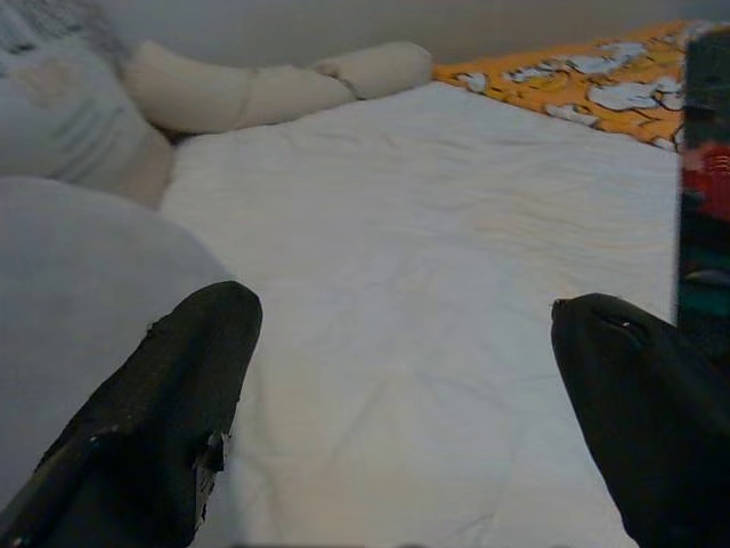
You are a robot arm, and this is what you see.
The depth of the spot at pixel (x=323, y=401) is 14.6 inches.
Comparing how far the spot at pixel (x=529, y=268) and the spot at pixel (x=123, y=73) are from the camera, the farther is the spot at pixel (x=123, y=73).
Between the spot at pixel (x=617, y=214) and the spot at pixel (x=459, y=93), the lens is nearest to the spot at pixel (x=617, y=214).
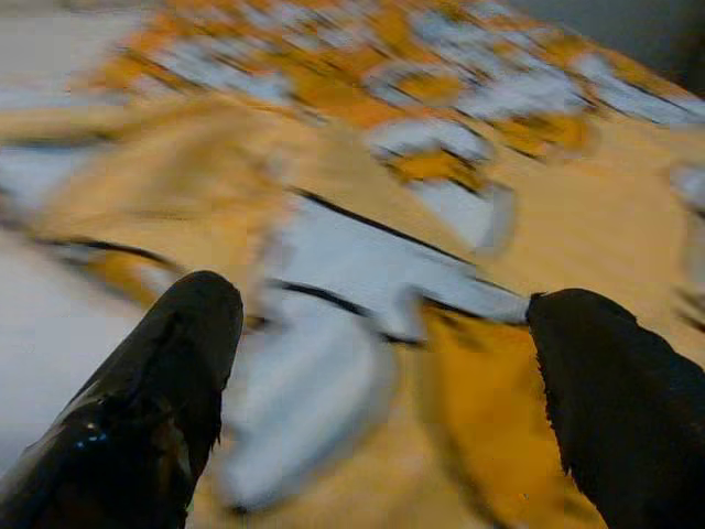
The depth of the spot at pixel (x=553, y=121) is 22.3 inches.
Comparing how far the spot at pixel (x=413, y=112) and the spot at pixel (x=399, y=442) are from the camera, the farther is the spot at pixel (x=413, y=112).
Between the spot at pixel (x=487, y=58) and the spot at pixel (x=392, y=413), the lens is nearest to the spot at pixel (x=392, y=413).
